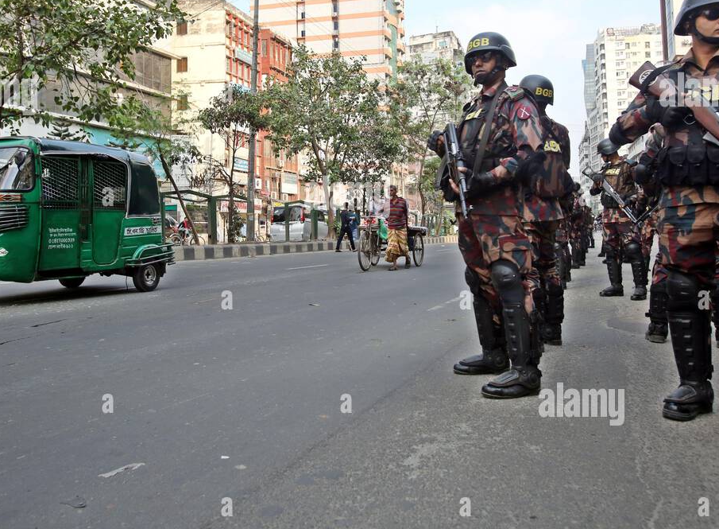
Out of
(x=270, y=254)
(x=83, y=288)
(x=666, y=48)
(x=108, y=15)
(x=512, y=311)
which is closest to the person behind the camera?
(x=512, y=311)

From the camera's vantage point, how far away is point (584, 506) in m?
2.51

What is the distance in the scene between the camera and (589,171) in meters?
8.35

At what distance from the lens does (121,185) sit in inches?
403

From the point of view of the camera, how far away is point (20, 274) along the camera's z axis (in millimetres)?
8832

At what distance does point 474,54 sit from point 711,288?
6.03ft

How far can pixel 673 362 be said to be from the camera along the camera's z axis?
16.2 ft

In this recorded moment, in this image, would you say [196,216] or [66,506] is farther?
[196,216]

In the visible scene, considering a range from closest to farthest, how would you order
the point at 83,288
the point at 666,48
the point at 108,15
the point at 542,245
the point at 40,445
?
the point at 40,445
the point at 542,245
the point at 83,288
the point at 108,15
the point at 666,48

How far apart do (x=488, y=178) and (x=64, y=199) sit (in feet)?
23.4

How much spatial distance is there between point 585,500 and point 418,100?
42546 millimetres

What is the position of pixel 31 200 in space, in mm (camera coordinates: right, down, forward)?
(-4108, -809, 8873)

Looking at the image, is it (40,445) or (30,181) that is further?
(30,181)

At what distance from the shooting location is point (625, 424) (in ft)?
11.5

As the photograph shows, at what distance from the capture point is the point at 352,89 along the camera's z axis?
3507 centimetres

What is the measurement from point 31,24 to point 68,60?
3.58ft

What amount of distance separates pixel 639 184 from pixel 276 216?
129 ft

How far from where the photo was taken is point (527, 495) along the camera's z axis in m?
2.61

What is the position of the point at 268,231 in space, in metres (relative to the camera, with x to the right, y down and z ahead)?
(-5.15, -1.90, 40.22)

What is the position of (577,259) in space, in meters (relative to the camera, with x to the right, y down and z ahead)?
(4.56, -0.11, 15.10)

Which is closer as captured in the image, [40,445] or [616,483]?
[616,483]

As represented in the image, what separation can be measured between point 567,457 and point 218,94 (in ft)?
155

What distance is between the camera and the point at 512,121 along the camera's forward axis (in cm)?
406
